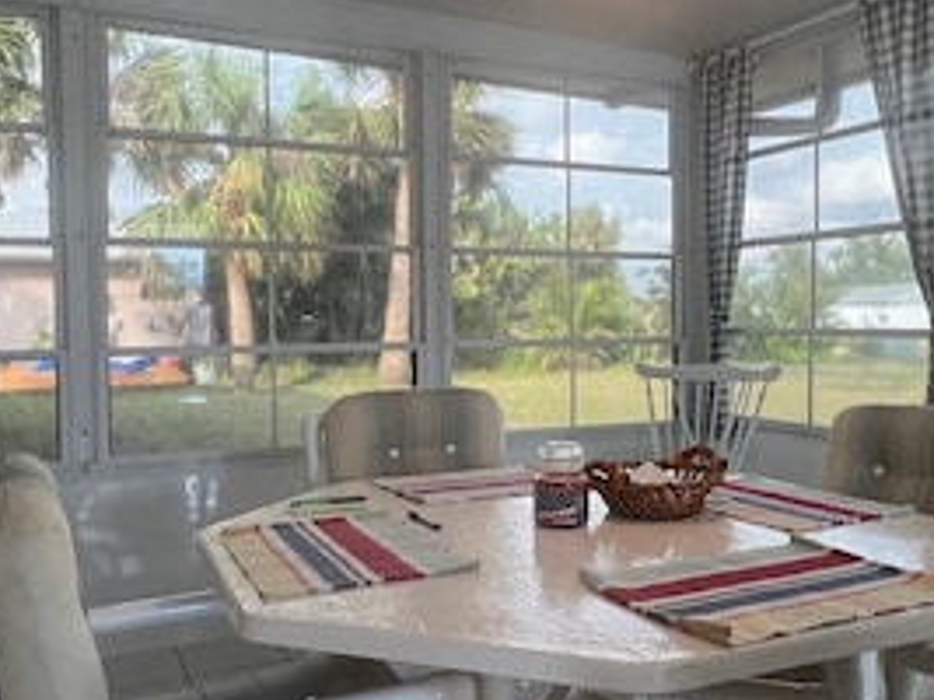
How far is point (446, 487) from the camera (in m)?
1.99
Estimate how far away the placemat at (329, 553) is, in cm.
140.9
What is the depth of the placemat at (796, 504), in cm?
176.4
